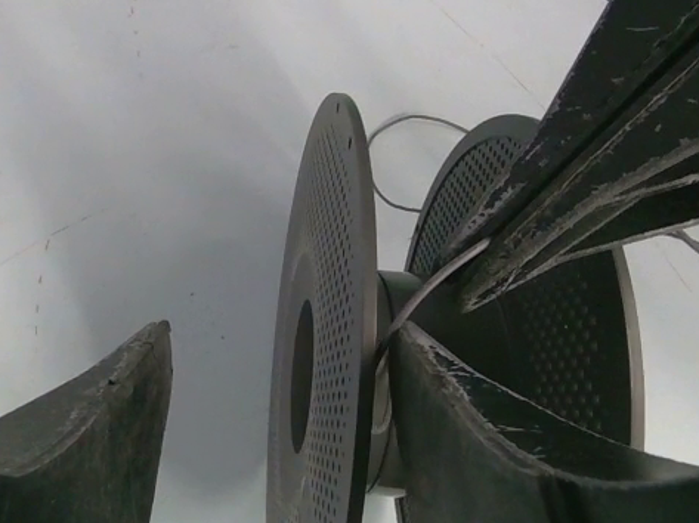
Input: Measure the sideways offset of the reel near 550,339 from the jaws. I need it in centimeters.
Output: 7.4 right
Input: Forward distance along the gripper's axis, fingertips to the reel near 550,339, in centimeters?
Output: 1.4
